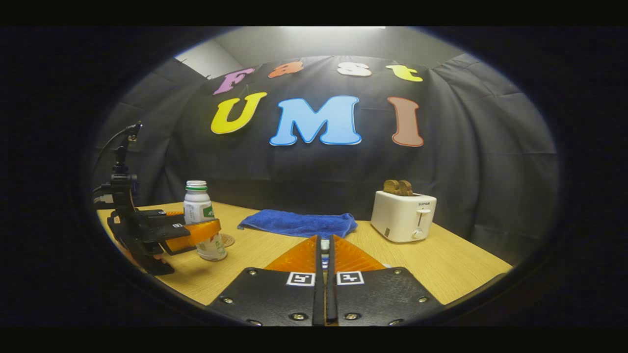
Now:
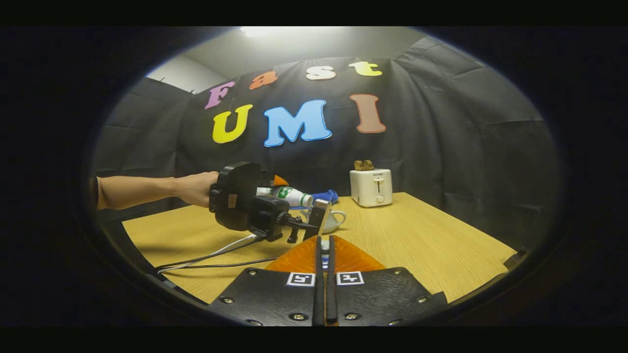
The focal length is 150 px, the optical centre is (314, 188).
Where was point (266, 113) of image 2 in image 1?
[281, 103]
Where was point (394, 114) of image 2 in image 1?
[432, 127]
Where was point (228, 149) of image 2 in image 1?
[225, 142]
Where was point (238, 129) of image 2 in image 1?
[242, 119]
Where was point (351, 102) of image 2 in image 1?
[388, 105]
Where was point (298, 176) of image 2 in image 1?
[306, 189]
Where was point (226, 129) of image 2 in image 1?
[229, 118]
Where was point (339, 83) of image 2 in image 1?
[375, 82]
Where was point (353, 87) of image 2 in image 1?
[391, 89]
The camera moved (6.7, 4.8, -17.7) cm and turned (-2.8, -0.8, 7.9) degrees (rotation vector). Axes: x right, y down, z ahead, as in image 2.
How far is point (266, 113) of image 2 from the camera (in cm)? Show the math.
Match in image 1: (281, 103)
Lens distortion: too large to triangulate
Estimated depth: about 70.9 cm
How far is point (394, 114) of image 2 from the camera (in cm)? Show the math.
Match in image 1: (432, 127)
Lens distortion: too large to triangulate
Estimated depth: about 61.3 cm
